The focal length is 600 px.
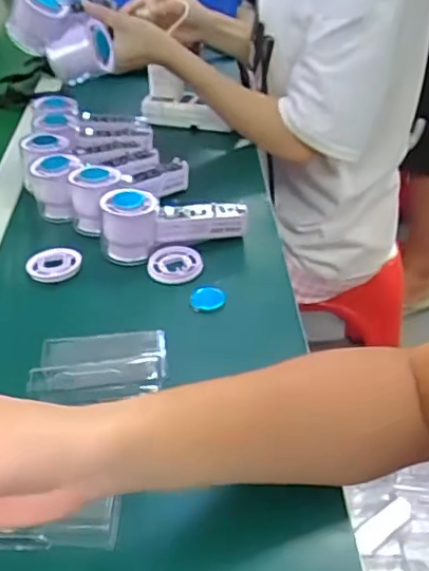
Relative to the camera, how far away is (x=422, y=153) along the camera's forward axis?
4.670 feet

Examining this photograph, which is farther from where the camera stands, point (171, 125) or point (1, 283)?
point (171, 125)

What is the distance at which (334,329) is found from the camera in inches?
61.58

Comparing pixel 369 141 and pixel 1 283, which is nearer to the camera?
pixel 1 283

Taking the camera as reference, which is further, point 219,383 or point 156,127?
point 156,127

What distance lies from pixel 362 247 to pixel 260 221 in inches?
14.34

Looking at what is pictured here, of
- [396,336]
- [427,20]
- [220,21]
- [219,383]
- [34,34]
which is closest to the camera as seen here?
[219,383]

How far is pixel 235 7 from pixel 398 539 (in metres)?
1.14

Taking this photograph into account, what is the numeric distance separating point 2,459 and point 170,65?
0.65 m

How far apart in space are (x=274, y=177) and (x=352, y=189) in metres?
0.11

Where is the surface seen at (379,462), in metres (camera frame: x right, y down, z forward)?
(0.107, 0.115, 0.382)

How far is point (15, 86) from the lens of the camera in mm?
988

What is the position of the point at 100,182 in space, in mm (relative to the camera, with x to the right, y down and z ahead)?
(-117, -106, 619)

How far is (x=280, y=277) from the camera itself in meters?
0.60

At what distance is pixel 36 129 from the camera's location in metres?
0.72

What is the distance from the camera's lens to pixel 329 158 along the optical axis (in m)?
0.81

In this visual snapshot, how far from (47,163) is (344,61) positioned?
0.36 m

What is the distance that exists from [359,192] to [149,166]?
33.9 centimetres

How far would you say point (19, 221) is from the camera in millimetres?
663

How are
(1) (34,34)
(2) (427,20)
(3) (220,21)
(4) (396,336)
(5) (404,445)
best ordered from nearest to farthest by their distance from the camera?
(5) (404,445), (1) (34,34), (2) (427,20), (3) (220,21), (4) (396,336)

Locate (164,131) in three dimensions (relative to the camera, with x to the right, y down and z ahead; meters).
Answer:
(-0.073, -0.223, 0.884)

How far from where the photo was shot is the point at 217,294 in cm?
55.8

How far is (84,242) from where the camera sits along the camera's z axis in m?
0.64
